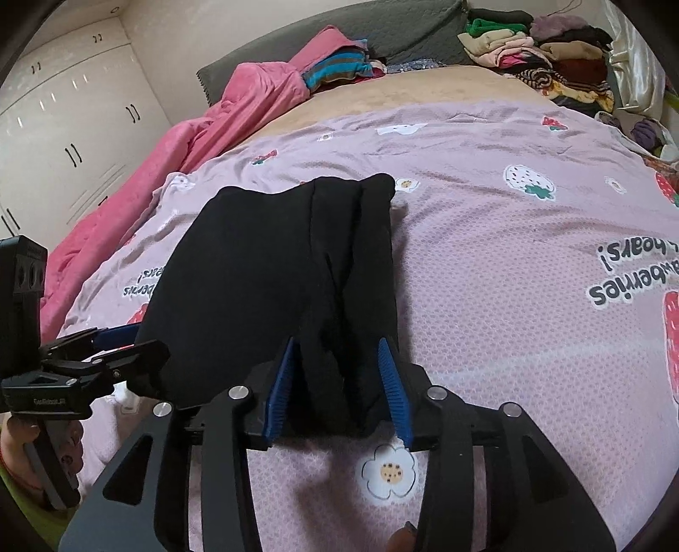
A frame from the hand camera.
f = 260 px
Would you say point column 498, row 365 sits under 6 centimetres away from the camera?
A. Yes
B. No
B

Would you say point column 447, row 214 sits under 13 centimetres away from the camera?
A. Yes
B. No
B

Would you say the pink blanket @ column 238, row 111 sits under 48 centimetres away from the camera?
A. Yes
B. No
B

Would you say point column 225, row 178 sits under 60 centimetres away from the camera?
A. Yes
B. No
A

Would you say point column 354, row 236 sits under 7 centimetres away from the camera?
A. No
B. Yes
A

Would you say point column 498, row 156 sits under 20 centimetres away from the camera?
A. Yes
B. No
B

